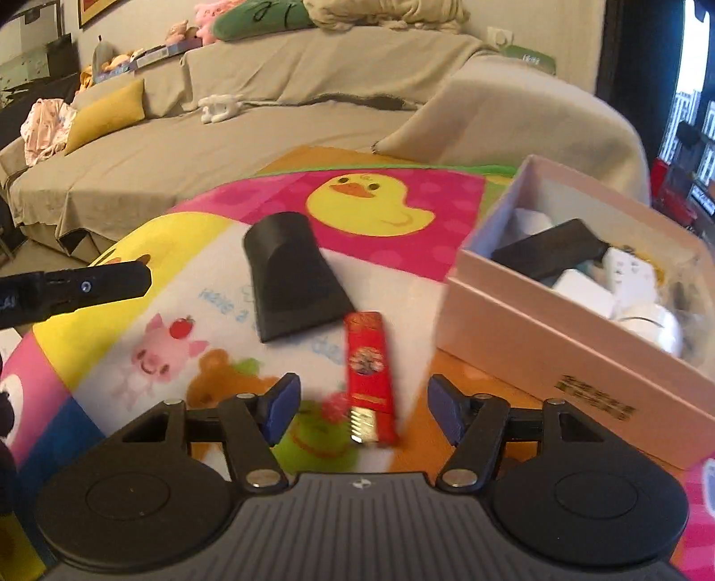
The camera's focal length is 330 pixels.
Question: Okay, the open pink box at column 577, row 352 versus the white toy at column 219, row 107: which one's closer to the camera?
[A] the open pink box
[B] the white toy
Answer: [A]

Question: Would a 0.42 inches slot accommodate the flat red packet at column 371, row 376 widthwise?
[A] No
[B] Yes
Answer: [A]

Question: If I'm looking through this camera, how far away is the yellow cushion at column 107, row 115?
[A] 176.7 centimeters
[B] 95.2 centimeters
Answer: [B]

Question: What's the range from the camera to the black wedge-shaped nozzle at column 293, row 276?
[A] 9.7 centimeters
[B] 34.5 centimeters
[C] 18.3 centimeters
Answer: [C]

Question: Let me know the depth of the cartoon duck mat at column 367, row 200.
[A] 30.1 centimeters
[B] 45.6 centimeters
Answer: [A]

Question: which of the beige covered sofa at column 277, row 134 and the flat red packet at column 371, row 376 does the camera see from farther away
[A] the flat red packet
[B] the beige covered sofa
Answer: [B]

